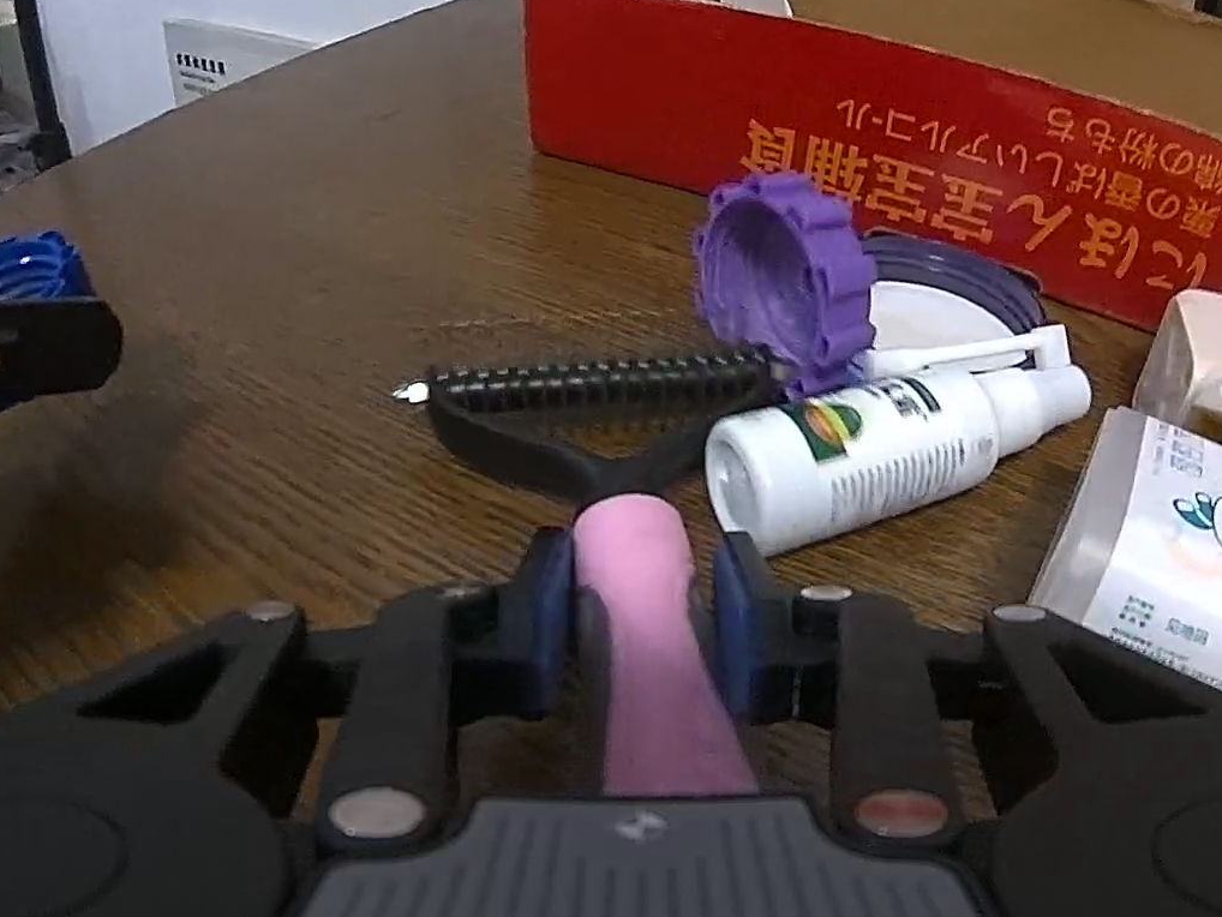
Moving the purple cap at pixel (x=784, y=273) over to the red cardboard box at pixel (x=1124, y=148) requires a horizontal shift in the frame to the right.
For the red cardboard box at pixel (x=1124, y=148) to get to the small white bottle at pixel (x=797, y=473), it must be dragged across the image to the left.
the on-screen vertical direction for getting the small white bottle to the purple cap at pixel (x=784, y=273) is up
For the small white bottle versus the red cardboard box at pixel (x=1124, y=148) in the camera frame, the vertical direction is down.
